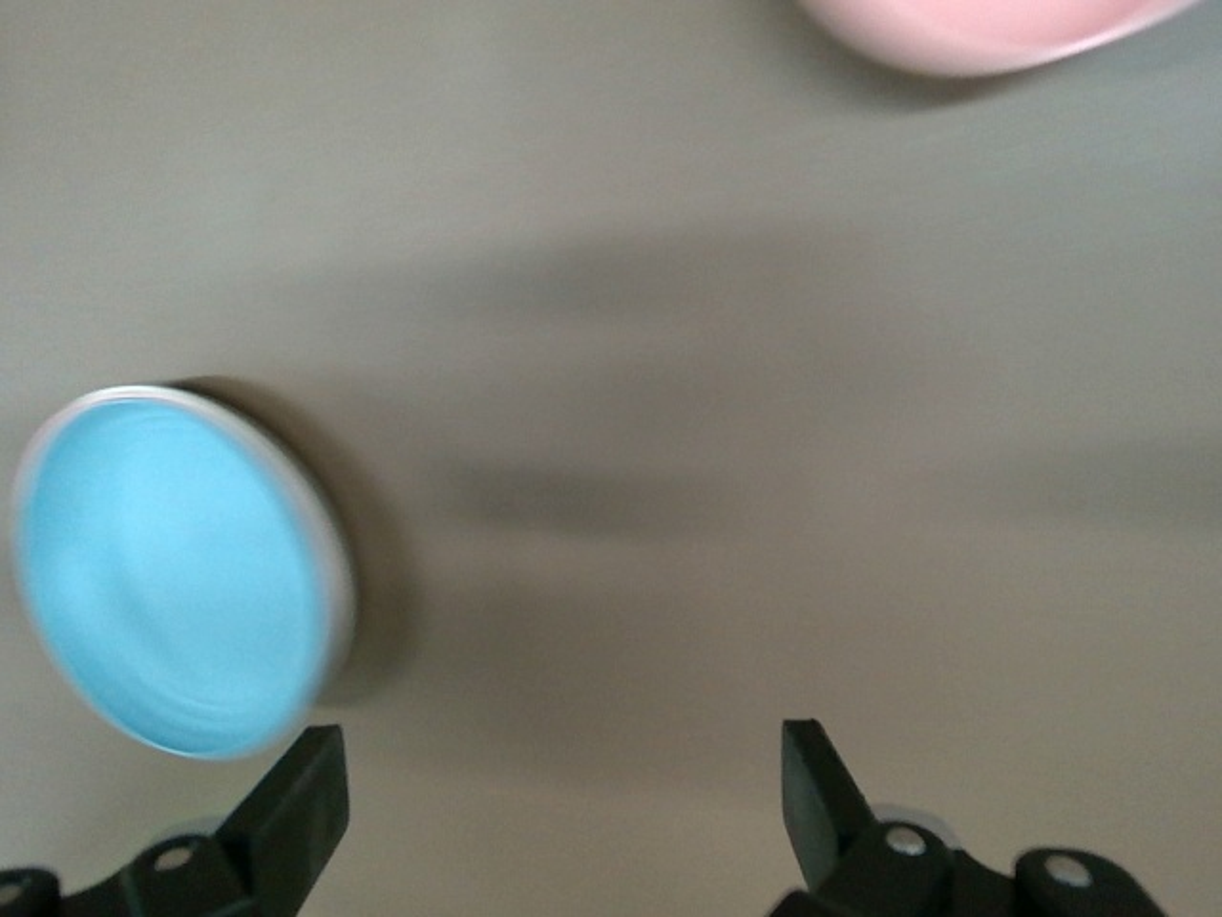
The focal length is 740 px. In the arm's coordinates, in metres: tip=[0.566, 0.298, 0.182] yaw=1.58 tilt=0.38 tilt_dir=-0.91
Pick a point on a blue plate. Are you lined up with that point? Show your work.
Blue plate: pixel (184, 574)
Going straight down, the gripper lands at: (711, 464)
Error right in the image ≈ -0.272 m
Error up in the image ≈ -0.075 m
Image right, in the arm's axes = (cos(yaw), sin(yaw)) = (cos(1.58), sin(1.58)) = (-0.009, 1.000)
Image up, in the arm's axes = (-sin(yaw), cos(yaw)) = (-1.000, -0.009)
Move = error right × image right + error up × image up = -0.272 × (-0.009, 1.000) + (-0.075) × (-1.000, -0.009) = (0.077, -0.271) m
Target = tip + move = (0.566, 0.298) + (0.077, -0.271) = (0.643, 0.027) m
Length of the move = √(0.077² + (-0.271)²) = 0.282 m
Lined up (within 0.02 m)? 0.282 ≥ 0.02, so no
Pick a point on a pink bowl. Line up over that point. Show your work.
Pink bowl: pixel (927, 37)
Going straight down, the gripper lands at: (711, 464)
Error right in the image ≈ 0.067 m
Error up in the image ≈ 0.159 m
Image right, in the arm's axes = (cos(yaw), sin(yaw)) = (cos(1.58), sin(1.58)) = (-0.009, 1.000)
Image up, in the arm's axes = (-sin(yaw), cos(yaw)) = (-1.000, -0.009)
Move = error right × image right + error up × image up = 0.067 × (-0.009, 1.000) + 0.159 × (-1.000, -0.009) = (-0.160, 0.066) m
Target = tip + move = (0.566, 0.298) + (-0.160, 0.066) = (0.406, 0.364) m
Length of the move = √((-0.160)² + 0.066²) = 0.173 m
Lined up before moving (within 0.02 m)? 0.173 ≥ 0.02, so no
